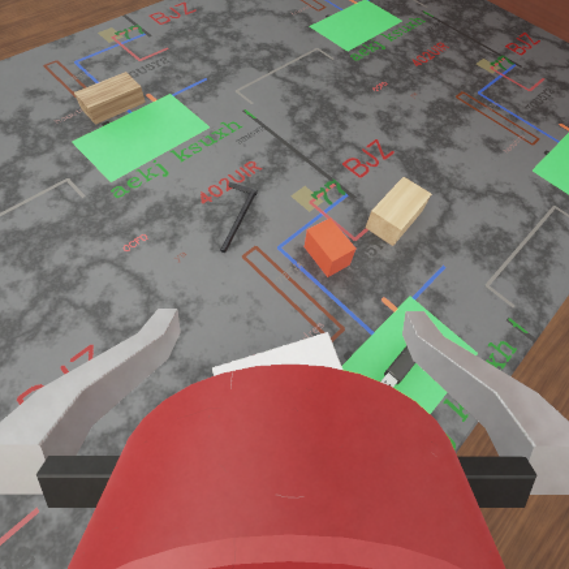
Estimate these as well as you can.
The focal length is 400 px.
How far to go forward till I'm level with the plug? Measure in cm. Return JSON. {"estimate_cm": 7.5}
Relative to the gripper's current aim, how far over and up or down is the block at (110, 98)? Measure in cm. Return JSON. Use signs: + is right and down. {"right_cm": -16.6, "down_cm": -7.5}
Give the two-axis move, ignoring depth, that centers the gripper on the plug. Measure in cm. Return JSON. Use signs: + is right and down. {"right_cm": 6.9, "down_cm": 8.5}
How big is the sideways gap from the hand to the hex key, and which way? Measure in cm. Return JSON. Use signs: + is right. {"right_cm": -4.3}
